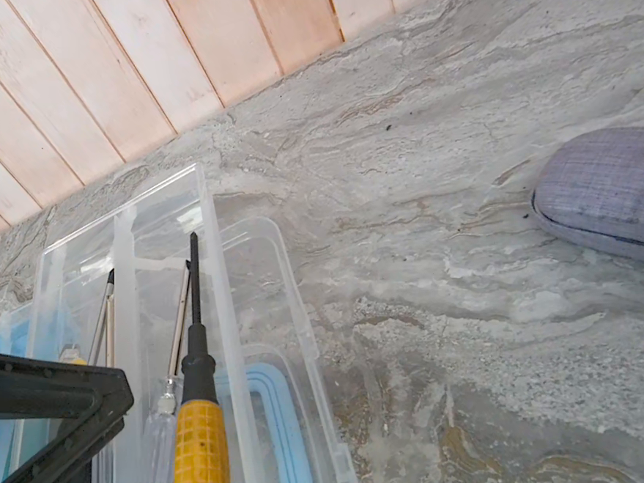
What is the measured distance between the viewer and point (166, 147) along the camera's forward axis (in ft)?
1.796

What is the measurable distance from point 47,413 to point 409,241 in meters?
0.267

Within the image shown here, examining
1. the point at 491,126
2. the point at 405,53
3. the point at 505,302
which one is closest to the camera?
the point at 505,302

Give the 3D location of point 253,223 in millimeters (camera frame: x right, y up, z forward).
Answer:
(-59, 15, 429)

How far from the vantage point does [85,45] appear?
1.640ft

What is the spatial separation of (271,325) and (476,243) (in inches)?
5.31

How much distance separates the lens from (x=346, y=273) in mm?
372

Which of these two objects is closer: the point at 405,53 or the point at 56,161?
the point at 405,53

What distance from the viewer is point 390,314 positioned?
34.4cm

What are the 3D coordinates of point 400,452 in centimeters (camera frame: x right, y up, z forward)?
(3.9, -10.8, 29.2)

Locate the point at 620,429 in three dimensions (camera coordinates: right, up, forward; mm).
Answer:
(125, -81, 278)

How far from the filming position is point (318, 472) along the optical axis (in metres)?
0.294

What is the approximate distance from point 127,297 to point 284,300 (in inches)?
5.42

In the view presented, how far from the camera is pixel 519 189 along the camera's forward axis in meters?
0.371

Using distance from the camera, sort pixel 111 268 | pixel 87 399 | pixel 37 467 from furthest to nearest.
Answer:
1. pixel 111 268
2. pixel 87 399
3. pixel 37 467

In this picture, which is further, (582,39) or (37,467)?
(582,39)

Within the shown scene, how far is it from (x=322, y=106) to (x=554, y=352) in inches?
10.79

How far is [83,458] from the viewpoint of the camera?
0.162 metres

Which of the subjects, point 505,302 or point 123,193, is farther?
point 123,193

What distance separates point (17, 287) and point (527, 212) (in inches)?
19.26

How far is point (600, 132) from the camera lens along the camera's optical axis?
339 millimetres

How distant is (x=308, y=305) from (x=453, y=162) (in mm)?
136

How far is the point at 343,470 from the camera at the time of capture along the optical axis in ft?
0.960
